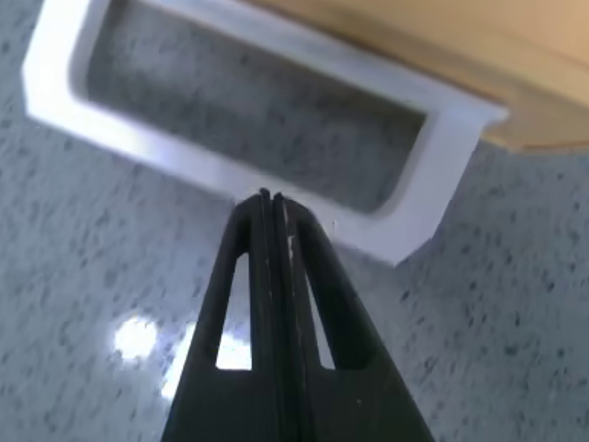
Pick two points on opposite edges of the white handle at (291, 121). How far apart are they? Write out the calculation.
Actual size ~ 14.4 cm
Edge pixels: (38, 20), (455, 188)
Apparent size = sqrt((455 - 38)**2 + (188 - 20)**2) = 450 px
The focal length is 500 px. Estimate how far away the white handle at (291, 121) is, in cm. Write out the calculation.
Depth = focal length * actual size / apparent size = 500 * 14.4 / 450 = 16.0 cm
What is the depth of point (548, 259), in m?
0.199
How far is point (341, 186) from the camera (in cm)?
20.1
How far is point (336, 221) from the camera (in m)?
0.161
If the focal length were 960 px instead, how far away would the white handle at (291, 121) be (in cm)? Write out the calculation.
Depth = focal length * actual size / apparent size = 960 * 14.4 / 450 = 30.7 cm
